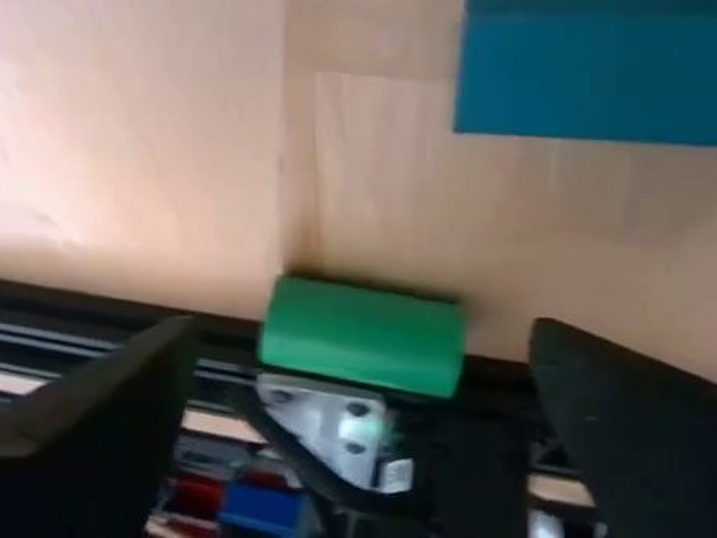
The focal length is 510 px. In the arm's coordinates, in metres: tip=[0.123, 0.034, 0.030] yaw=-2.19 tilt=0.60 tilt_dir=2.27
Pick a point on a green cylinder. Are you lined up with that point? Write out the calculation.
Green cylinder: pixel (362, 337)
Where the gripper would land if lowered vertically: (382, 201)
Offset right in the image ≈ -0.001 m
Offset up in the image ≈ -0.041 m
Image right, in the arm's axes = (cos(yaw), sin(yaw)) = (cos(-2.19), sin(-2.19)) = (-0.580, -0.814)
Image up, in the arm's axes = (-sin(yaw), cos(yaw)) = (0.814, -0.580)
Move = offset right × image right + offset up × image up = -0.001 × (-0.580, -0.814) + (-0.041) × (0.814, -0.580) = (-0.033, 0.025) m
Target = tip + move = (0.123, 0.034) + (-0.033, 0.025) = (0.090, 0.059) m
Distance to move = √((-0.033)² + 0.025²) = 0.041 m
Lined up (within 0.02 m)? 0.041 ≥ 0.02, so no
